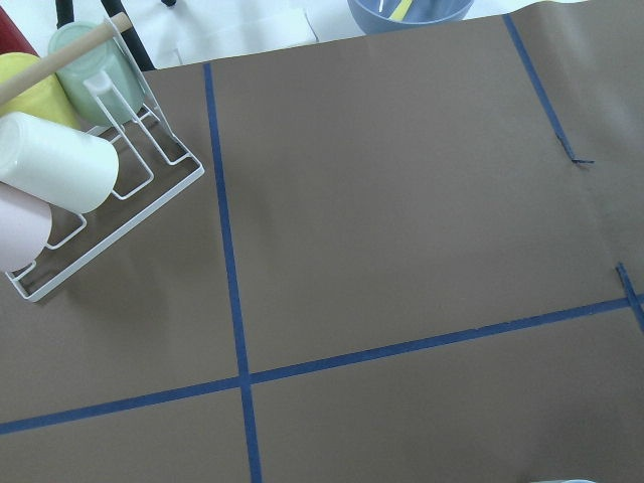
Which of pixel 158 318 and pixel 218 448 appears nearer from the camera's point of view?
pixel 218 448

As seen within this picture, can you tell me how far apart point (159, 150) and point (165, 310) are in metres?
0.19

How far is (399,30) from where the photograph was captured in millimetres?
636

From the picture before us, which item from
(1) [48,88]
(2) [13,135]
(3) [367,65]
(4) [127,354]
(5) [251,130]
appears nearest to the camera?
(2) [13,135]

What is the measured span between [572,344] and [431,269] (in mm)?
153

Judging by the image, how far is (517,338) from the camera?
46.1 centimetres

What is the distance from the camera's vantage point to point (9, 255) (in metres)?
0.40

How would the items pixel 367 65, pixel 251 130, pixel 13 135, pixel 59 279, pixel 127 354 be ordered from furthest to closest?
pixel 367 65 → pixel 251 130 → pixel 59 279 → pixel 127 354 → pixel 13 135

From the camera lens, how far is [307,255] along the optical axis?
19.57 inches

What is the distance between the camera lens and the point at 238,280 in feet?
1.59

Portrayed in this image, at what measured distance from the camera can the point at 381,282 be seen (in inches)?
19.08

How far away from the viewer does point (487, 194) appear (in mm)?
529

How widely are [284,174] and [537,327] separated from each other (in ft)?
1.03

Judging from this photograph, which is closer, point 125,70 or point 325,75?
point 125,70

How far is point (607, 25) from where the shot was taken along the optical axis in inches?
25.21

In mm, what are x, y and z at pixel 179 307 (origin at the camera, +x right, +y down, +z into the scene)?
(-144, 64, 473)

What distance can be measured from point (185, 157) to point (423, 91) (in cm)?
30.4

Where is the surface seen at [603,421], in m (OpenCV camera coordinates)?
(0.259, 0.163, 0.429)

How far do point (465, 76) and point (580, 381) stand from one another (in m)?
0.38

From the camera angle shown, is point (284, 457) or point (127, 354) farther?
point (127, 354)

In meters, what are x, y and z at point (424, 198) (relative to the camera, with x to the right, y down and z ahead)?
(0.114, -0.051, 0.526)

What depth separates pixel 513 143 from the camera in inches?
21.99

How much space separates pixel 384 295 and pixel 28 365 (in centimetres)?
35.4
